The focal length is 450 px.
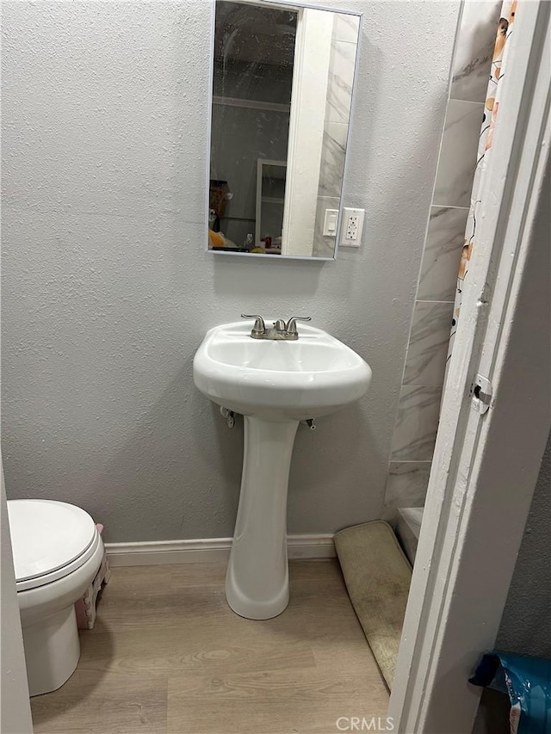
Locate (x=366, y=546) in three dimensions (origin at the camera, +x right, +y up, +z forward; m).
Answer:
(0.32, -0.64, 1.60)

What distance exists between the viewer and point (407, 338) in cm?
154

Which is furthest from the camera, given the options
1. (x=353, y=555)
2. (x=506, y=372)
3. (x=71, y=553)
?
(x=353, y=555)

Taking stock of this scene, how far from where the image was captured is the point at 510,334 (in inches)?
20.4

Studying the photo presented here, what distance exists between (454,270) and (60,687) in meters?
1.65

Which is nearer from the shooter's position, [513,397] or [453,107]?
[513,397]

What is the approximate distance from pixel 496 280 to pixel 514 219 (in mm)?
69

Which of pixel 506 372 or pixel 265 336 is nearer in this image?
pixel 506 372

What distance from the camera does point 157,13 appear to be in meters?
1.18

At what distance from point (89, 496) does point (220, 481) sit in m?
0.44

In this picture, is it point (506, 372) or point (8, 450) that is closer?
point (506, 372)

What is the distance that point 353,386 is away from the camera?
3.65 feet

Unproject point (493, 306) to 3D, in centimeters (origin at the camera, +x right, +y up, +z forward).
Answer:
(26, 7, 54)

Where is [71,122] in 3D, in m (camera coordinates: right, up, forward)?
(-0.55, 0.66, 1.21)

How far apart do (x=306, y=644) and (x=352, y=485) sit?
0.54m

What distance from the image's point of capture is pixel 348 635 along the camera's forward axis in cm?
137

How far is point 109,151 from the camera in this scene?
1240mm

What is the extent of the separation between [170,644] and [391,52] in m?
1.82

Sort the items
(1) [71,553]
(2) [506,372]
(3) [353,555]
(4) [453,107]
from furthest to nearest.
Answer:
1. (3) [353,555]
2. (4) [453,107]
3. (1) [71,553]
4. (2) [506,372]

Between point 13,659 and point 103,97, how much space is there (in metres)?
1.28

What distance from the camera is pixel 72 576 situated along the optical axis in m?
1.06

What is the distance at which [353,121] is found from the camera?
1.31 m

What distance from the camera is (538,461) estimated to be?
1.85ft
